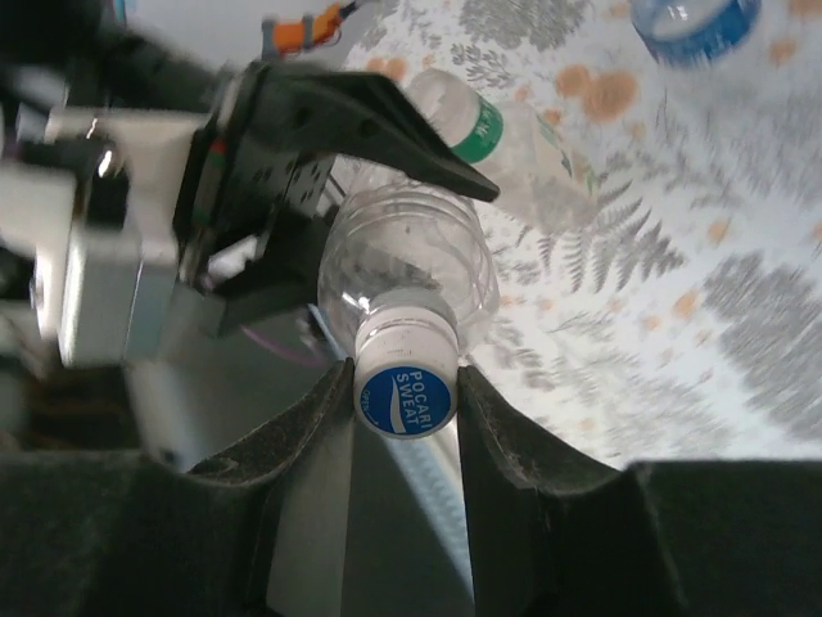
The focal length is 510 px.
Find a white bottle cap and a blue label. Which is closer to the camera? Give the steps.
White bottle cap: at (406, 343), depth ≈ 14.1 cm
Blue label: at (424, 401), depth ≈ 10.8 cm
Depths: 10.8 < 14.1
Closer: blue label
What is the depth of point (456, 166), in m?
0.22
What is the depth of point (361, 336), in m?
0.15
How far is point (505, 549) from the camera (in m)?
0.03
